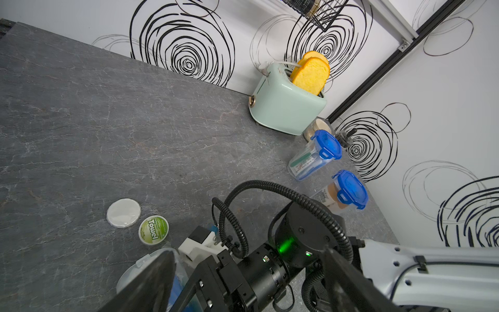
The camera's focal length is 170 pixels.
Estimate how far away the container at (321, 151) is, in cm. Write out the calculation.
Real size ≈ 15.6 cm
Edge pixels: (297, 180), (334, 137)
Size in pixels = √((334 − 297)² + (180 − 137)²) = 57 px
Depth = focal length × real size ÷ size in pixels = 170 × 15.6 ÷ 57 = 46.5 cm
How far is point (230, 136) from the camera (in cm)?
51.6
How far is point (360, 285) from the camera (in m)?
0.066
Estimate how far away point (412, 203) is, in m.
0.652
